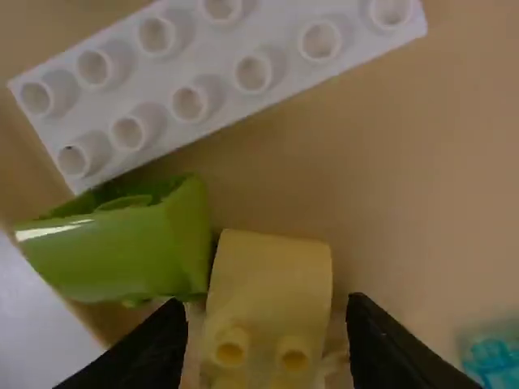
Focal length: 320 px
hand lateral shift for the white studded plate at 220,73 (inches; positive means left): +0.5
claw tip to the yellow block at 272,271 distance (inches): 0.8
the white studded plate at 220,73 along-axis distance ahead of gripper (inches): 0.5
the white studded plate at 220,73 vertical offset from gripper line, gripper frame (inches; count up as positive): +2.6
